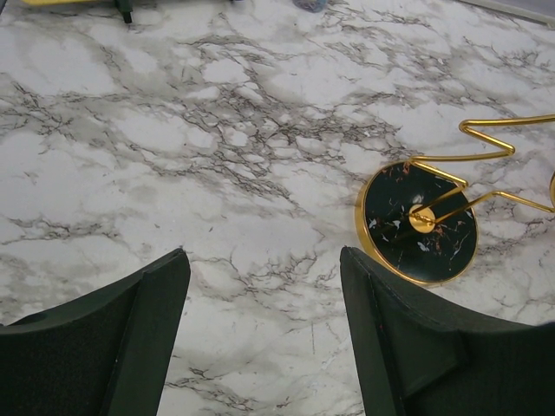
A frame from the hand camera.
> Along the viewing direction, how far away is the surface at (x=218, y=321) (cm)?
33.7 cm
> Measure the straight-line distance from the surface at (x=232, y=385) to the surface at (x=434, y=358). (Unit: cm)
30.2 cm
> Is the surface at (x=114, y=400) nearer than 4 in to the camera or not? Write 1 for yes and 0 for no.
1
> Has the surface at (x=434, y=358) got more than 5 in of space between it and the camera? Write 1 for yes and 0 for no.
0
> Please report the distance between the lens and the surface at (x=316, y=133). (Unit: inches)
17.0 in
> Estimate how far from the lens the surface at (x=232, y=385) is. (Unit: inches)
12.6 in
